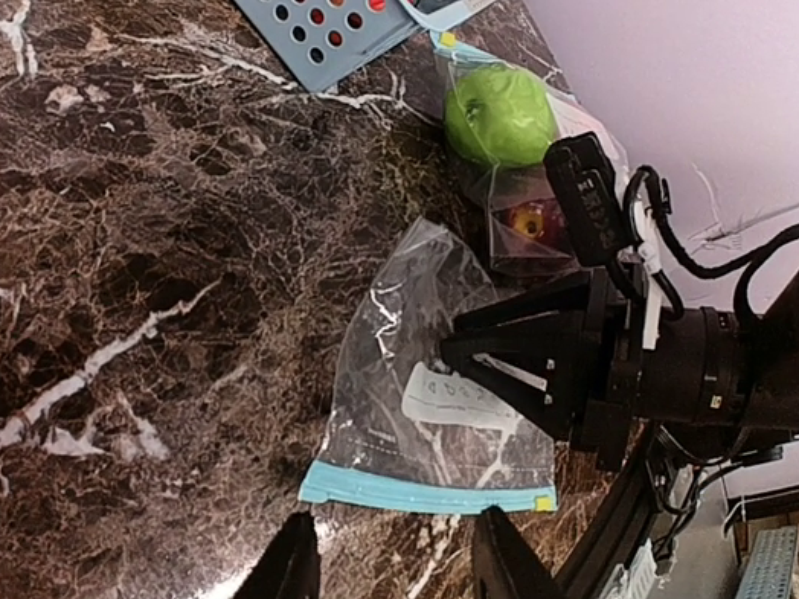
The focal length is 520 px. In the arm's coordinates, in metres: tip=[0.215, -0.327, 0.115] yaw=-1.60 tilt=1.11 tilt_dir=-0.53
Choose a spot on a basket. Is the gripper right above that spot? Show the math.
Basket: at (328, 9)
Where the gripper would land: (188, 513)
Gap right in the picture ≈ 0.010 m
Gap up in the picture ≈ 0.219 m
Picture right, in the arm's axes = (cos(yaw), sin(yaw)) = (cos(-1.60), sin(-1.60)) = (-0.029, -1.000)
Picture up, in the arm's axes = (-sin(yaw), cos(yaw)) = (1.000, -0.029)
Move = gap right × picture right + gap up × picture up = 0.010 × (-0.029, -1.000) + 0.219 × (1.000, -0.029) = (0.219, -0.016) m
Target = tip + move = (0.215, -0.327) + (0.219, -0.016) = (0.434, -0.343) m
Length of the move = √(0.219² + (-0.016)²) = 0.220 m
Lined up (within 0.02 m)? 0.220 ≥ 0.02, so no
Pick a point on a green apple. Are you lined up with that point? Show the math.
Green apple: at (500, 124)
Where the gripper would land: (188, 513)
Gap right in the picture ≈ 0.138 m
Gap up in the picture ≈ 0.219 m
Picture right, in the arm's axes = (cos(yaw), sin(yaw)) = (cos(-1.60), sin(-1.60)) = (-0.029, -1.000)
Picture up, in the arm's axes = (-sin(yaw), cos(yaw)) = (1.000, -0.029)
Move = gap right × picture right + gap up × picture up = 0.138 × (-0.029, -1.000) + 0.219 × (1.000, -0.029) = (0.215, -0.144) m
Target = tip + move = (0.215, -0.327) + (0.215, -0.144) = (0.430, -0.471) m
Length of the move = √(0.215² + (-0.144)²) = 0.259 m
Lined up (within 0.02 m)? 0.259 ≥ 0.02, so no
